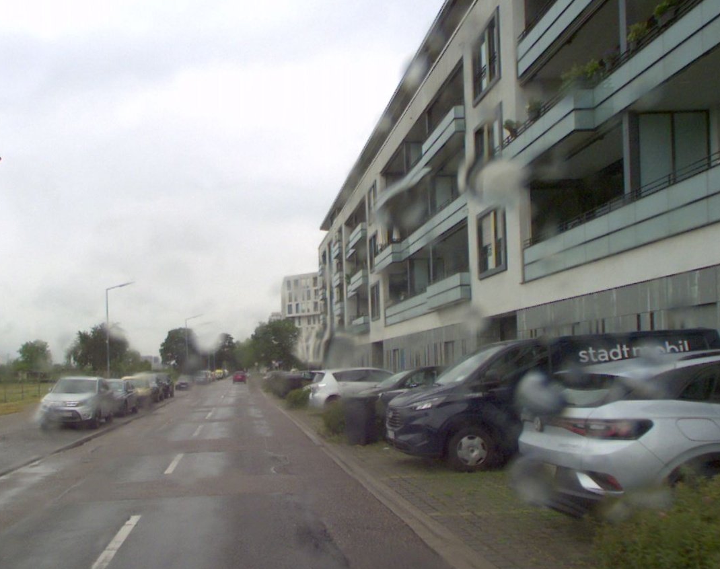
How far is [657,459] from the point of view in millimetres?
5273

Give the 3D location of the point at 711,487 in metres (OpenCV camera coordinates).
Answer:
(1.95, 1.18, 4.14)

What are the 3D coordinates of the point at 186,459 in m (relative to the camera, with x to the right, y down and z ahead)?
(-3.28, 3.17, 11.43)

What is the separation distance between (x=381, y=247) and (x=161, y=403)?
1782 cm

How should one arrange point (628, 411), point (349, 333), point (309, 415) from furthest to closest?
point (349, 333) > point (309, 415) > point (628, 411)

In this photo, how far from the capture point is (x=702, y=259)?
52.0 feet

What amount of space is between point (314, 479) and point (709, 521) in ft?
20.5

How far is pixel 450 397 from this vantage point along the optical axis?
32.8 feet

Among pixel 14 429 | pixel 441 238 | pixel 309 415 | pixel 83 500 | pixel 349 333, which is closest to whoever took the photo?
pixel 83 500

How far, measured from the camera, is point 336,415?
1480cm

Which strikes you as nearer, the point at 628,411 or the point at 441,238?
the point at 628,411

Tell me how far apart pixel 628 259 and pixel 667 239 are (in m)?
1.53

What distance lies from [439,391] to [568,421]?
4625 millimetres

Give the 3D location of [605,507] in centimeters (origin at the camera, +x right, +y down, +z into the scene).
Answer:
(144, 136, 425)

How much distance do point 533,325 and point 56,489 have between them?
59.6 feet

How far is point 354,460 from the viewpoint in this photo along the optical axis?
37.5 feet

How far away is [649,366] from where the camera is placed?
18.2 feet

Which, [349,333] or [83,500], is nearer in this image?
[83,500]

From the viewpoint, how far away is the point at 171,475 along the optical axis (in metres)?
9.42

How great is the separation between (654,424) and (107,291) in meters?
48.9

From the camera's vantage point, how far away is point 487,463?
989 cm

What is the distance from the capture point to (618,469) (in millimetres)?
5282

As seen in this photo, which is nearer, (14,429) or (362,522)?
(362,522)
